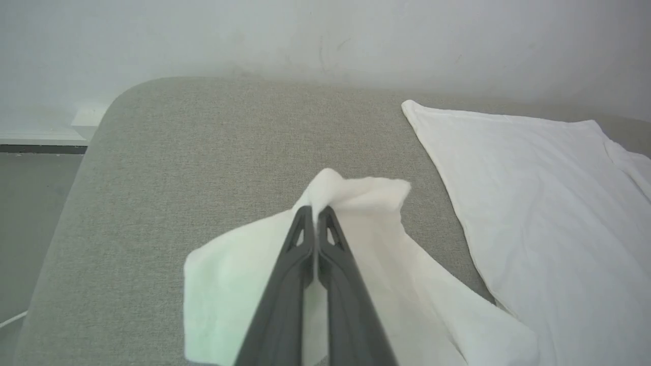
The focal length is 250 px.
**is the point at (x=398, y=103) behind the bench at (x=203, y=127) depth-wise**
yes

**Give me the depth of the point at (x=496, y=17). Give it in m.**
0.391

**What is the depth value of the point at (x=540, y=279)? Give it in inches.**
10.0

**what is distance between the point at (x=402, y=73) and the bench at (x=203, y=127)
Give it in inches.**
14.9

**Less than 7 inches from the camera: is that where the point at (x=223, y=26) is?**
no

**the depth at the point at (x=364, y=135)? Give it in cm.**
33.0

